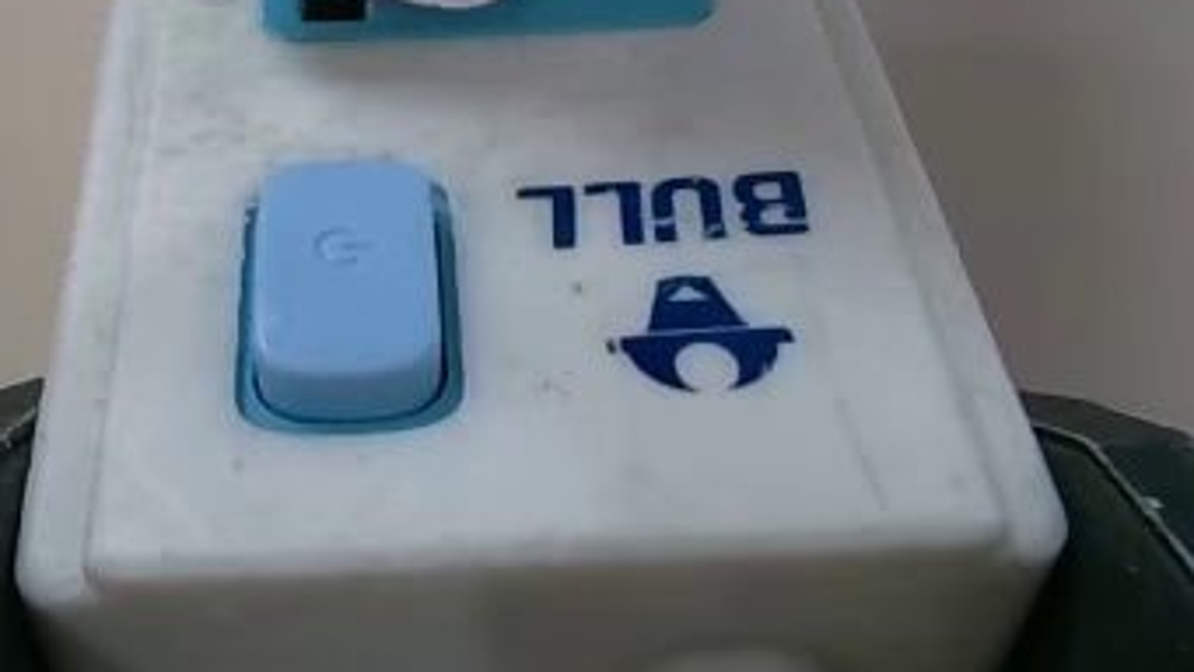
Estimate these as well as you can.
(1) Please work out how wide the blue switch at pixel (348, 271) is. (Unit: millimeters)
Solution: approx. 11mm
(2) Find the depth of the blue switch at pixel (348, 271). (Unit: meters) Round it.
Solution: approx. 0.08m
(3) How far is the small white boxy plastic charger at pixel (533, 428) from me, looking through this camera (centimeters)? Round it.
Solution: approx. 8cm
